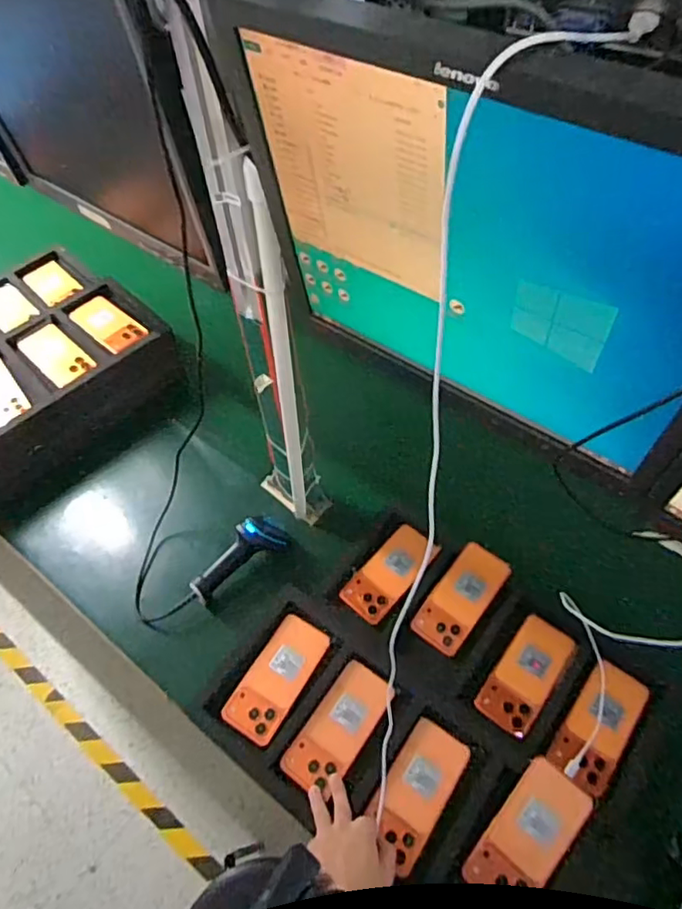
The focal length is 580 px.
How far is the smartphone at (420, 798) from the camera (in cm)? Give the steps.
Edge pixels: (466, 746), (398, 876)
Actual span across the view ~ 17.7 cm
Apparent span = sqrt((466 - 398)**2 + (876 - 746)**2) = 147 px
Distance from the camera = focal length * actual span / apparent span = 580 * 17.7 / 147 = 69.8 cm
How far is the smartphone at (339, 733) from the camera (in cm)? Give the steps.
Edge pixels: (378, 675), (299, 787)
Actual span across the view ~ 17.7 cm
Apparent span = sqrt((378 - 299)**2 + (787 - 675)**2) = 137 px
Distance from the camera = focal length * actual span / apparent span = 580 * 17.7 / 137 = 74.9 cm
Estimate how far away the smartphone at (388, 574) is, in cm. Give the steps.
Edge pixels: (424, 535), (354, 612)
Actual span across the view ~ 16.2 cm
Apparent span = sqrt((424 - 354)**2 + (612 - 535)**2) = 104 px
Distance from the camera = focal length * actual span / apparent span = 580 * 16.2 / 104 = 90.3 cm
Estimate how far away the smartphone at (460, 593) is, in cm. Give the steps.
Edge pixels: (491, 553), (429, 645)
Actual span across the view ~ 16.6 cm
Apparent span = sqrt((491 - 429)**2 + (645 - 553)**2) = 111 px
Distance from the camera = focal length * actual span / apparent span = 580 * 16.6 / 111 = 86.7 cm
